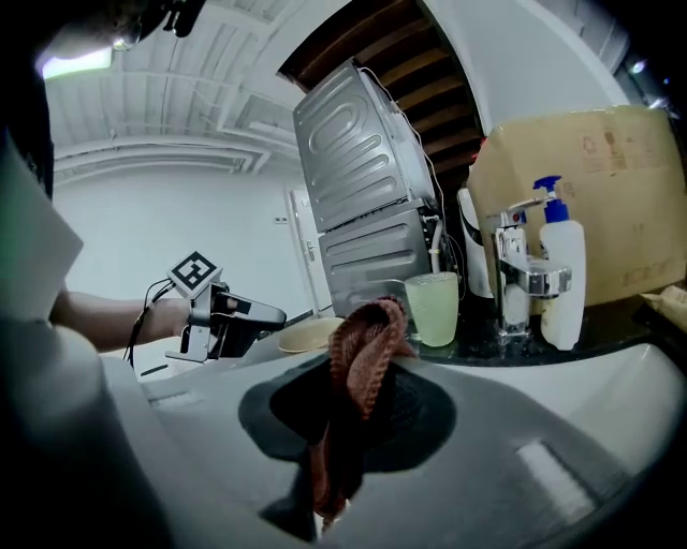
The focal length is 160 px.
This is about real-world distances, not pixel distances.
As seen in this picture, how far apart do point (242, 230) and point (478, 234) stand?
7.749 ft

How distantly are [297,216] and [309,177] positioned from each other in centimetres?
178.7

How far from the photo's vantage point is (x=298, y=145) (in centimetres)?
75.3

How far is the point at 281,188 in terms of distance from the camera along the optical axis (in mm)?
2271

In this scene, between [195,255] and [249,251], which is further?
[249,251]

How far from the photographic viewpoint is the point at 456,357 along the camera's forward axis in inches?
6.92

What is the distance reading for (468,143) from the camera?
1183 mm

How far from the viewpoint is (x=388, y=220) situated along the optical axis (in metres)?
0.569

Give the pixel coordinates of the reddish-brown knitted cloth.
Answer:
(364, 354)

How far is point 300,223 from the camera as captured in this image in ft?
7.944

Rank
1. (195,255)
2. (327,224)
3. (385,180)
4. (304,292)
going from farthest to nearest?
(304,292), (327,224), (385,180), (195,255)

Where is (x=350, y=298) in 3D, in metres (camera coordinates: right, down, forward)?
(0.018, 0.135, 0.760)

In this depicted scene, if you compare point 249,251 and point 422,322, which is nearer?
point 422,322

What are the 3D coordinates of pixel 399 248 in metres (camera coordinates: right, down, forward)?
(0.191, -0.079, 0.565)

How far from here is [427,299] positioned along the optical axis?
8.11 inches

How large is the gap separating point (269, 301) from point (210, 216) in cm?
127.6

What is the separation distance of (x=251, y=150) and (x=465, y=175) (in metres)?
2.563

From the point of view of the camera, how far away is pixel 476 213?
0.550 m
